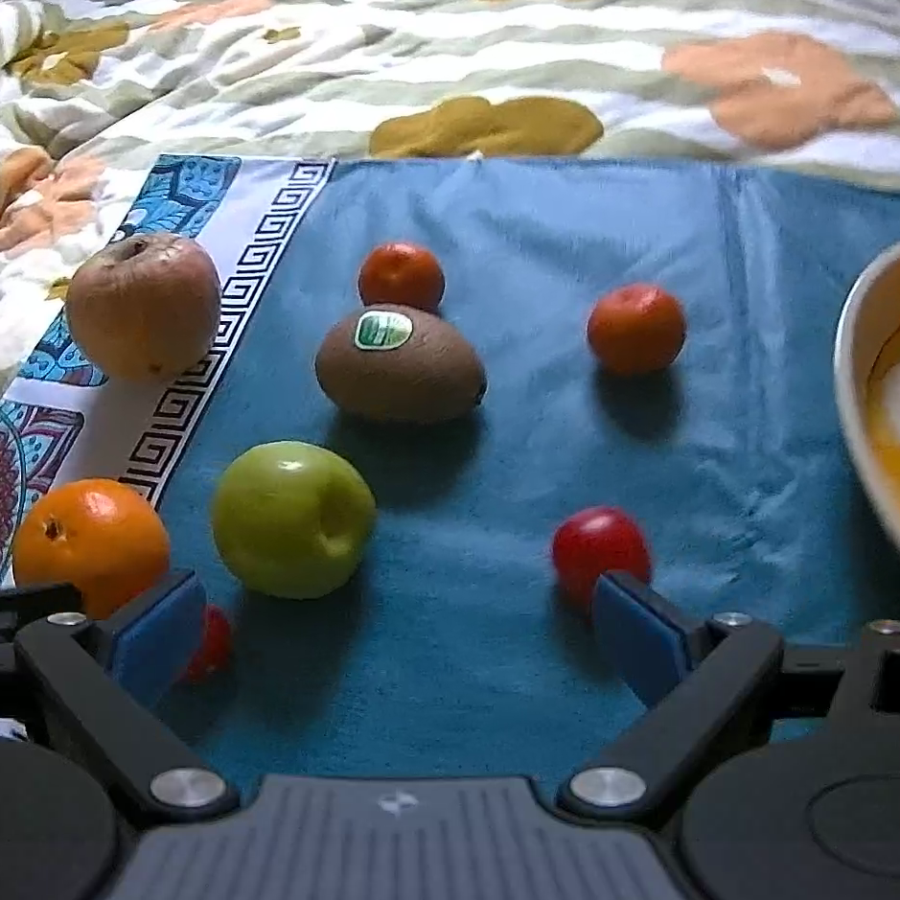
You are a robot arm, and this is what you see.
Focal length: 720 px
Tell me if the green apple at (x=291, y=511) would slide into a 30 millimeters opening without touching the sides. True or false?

false

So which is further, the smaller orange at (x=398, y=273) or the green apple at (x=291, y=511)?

the smaller orange

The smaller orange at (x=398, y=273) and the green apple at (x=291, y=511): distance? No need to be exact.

approx. 124 millimeters

